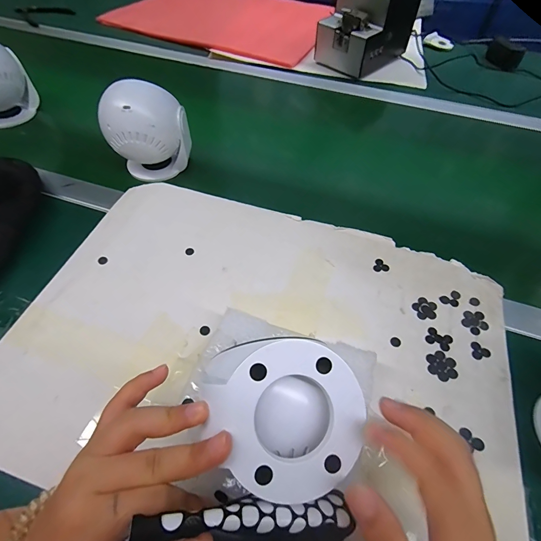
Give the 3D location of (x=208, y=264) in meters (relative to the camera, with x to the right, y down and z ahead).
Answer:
(-0.074, -0.008, 0.389)

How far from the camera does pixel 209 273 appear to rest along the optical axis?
38.1 centimetres

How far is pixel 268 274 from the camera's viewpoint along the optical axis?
15.07 inches

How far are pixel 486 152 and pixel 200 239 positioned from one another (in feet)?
3.656

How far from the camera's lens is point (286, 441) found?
0.202m

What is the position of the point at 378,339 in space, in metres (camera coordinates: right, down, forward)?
(0.113, 0.072, 0.341)

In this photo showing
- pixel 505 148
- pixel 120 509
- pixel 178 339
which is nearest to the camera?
pixel 120 509

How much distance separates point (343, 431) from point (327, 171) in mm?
1250

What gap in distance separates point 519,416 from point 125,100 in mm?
542

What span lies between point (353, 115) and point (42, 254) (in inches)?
43.59

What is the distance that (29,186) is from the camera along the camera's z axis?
451mm

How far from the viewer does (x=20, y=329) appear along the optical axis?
335 millimetres

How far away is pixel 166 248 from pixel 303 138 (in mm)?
1015

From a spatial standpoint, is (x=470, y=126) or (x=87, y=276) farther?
(x=470, y=126)

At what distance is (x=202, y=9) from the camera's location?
34.07 inches

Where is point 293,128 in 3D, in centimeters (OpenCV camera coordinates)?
(8.7, -54.6, 122.1)

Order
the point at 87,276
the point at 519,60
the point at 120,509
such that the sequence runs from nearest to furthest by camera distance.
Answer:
1. the point at 120,509
2. the point at 87,276
3. the point at 519,60

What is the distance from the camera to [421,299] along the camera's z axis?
36.8 cm

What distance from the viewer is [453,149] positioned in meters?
1.125

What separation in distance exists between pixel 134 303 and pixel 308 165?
1112mm

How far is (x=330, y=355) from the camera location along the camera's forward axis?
7.78 inches

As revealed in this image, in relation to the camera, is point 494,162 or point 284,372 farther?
point 494,162

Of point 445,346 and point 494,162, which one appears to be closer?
point 445,346
